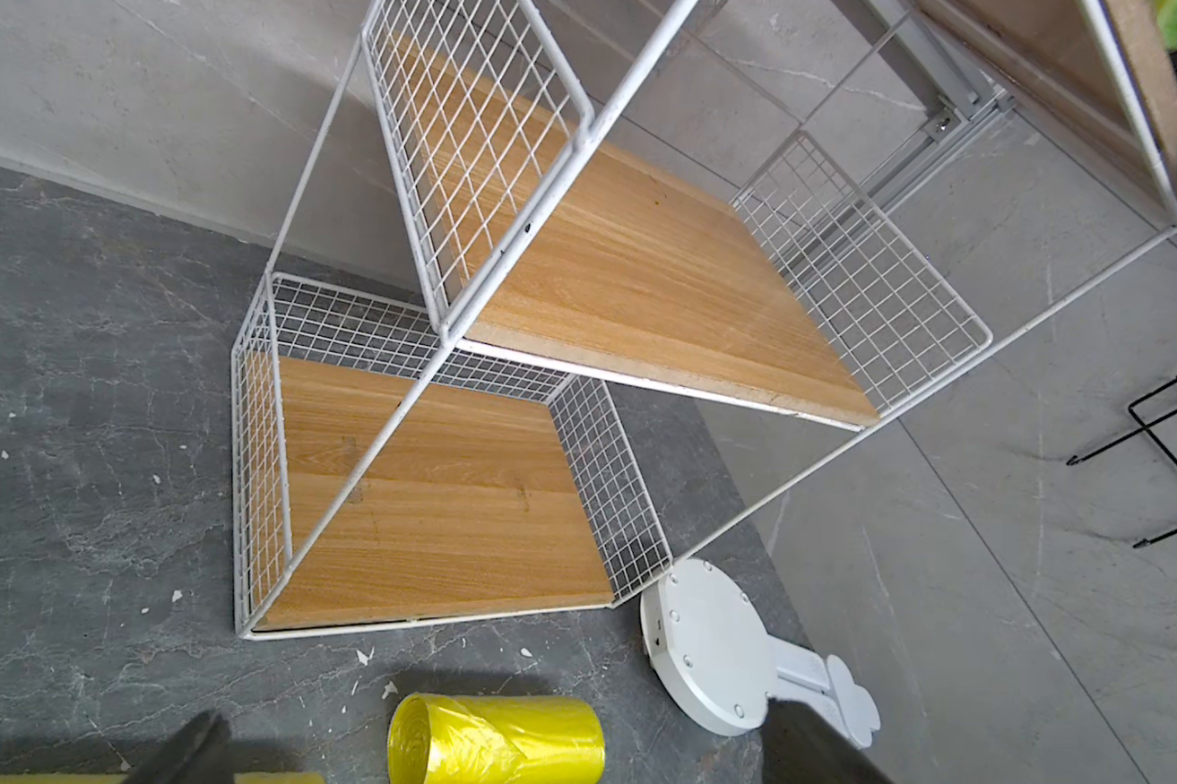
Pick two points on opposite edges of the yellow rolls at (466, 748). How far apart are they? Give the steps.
Physical span: about 13.2 cm
Edge pixels: (387, 748), (604, 748)
Span in the image = 604 - 387 = 217 px
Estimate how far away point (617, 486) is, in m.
0.59
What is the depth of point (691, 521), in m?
0.65
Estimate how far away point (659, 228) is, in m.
0.34
